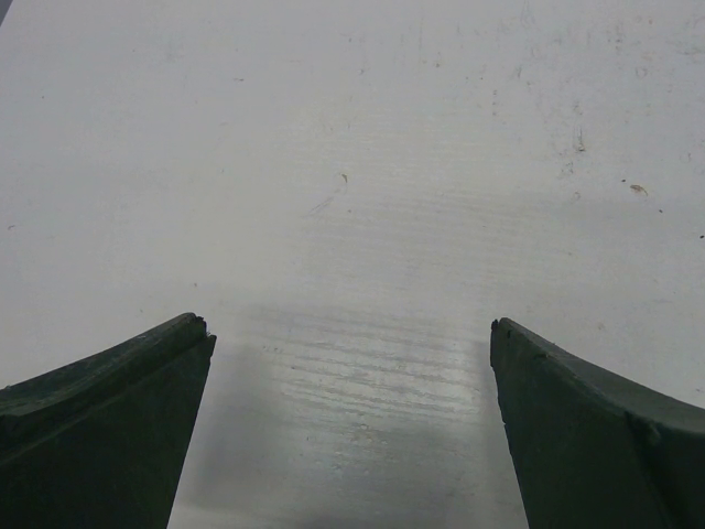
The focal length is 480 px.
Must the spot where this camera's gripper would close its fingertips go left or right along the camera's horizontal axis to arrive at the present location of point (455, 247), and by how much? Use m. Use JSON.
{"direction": "right", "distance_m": 0.042}

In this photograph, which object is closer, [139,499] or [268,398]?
[139,499]

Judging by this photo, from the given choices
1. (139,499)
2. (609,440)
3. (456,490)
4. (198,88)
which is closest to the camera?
(609,440)

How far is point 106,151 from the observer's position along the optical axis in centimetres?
22.1

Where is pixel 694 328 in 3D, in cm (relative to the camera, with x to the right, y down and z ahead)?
(12.0, 2.3, 16.3)

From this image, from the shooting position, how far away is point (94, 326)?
7.52 inches

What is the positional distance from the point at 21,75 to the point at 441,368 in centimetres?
25.1

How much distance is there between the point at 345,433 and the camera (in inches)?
6.51

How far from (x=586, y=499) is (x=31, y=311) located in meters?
0.209

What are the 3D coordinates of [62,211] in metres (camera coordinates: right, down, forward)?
(-0.128, -0.024, 0.212)

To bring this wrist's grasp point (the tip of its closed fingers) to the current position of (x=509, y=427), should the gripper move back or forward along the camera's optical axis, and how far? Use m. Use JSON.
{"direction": "back", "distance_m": 0.023}

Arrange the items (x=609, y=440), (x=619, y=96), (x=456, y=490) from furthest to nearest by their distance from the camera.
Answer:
(x=619, y=96) > (x=456, y=490) > (x=609, y=440)

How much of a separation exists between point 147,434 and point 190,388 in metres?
0.026

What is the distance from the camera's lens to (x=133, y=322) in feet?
0.622

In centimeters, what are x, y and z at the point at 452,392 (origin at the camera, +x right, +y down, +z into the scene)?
(3.5, 4.5, 16.6)

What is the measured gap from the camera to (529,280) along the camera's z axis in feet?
0.578

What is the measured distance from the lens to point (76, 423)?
0.084 m

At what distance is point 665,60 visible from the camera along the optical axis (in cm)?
20.2

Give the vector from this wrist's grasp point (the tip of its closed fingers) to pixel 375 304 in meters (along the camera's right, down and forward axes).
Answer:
(0.010, -0.004, 0.031)

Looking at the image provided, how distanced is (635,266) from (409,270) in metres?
0.084

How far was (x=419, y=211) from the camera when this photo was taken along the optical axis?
0.628 ft

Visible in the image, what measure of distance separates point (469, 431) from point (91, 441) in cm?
11.7

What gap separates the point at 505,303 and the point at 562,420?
8.6 cm

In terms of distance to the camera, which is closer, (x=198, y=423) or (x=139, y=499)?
(x=139, y=499)

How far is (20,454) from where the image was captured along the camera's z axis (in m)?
0.071

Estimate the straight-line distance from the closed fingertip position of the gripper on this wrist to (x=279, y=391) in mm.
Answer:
44
